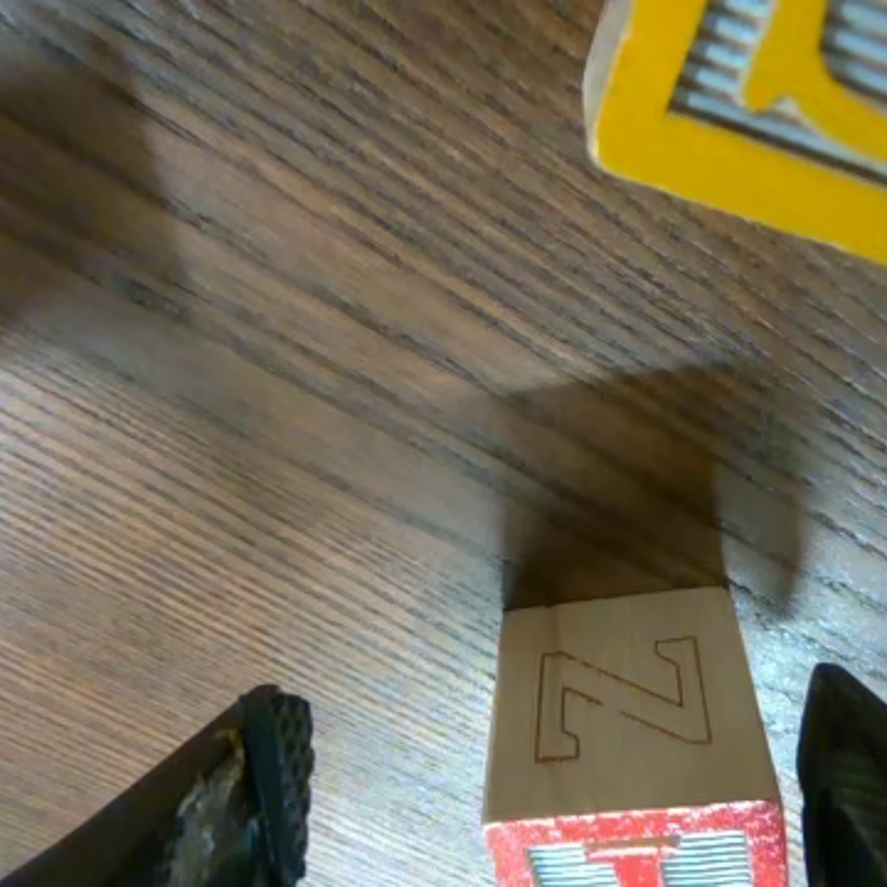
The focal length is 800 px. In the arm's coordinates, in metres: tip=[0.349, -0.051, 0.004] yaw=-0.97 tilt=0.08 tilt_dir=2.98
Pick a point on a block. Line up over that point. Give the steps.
Block: pixel (631, 774)
Going straight down, the gripper lands at: (519, 729)
Gap right in the image ≈ 0.012 m
Gap up in the image ≈ 0.009 m (as if seen from straight overhead; perspective puts the point's pixel below the landing spot)
Image right, in the arm's axes = (cos(yaw), sin(yaw)) = (cos(-0.97), sin(-0.97)) = (0.565, -0.825)
Image up, in the arm's axes = (-sin(yaw), cos(yaw)) = (0.825, 0.565)
Move = gap right × image right + gap up × image up = 0.012 × (0.565, -0.825) + 0.009 × (0.825, 0.565) = (0.014, -0.005) m
Goal = tip + move = (0.349, -0.051) + (0.014, -0.005) = (0.363, -0.056) m
Length of the move = √(0.014² + (-0.005)²) = 0.015 m
Lined up before the move (within 0.02 m)? 0.015 < 0.02, so yes
